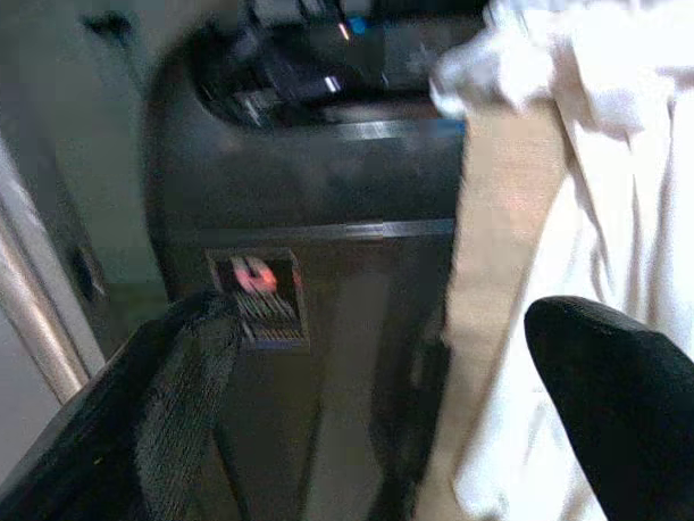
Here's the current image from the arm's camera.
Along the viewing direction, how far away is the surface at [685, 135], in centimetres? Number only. 19.1
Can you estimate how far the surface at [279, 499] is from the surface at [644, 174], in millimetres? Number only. 347
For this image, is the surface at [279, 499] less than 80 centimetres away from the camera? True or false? True.
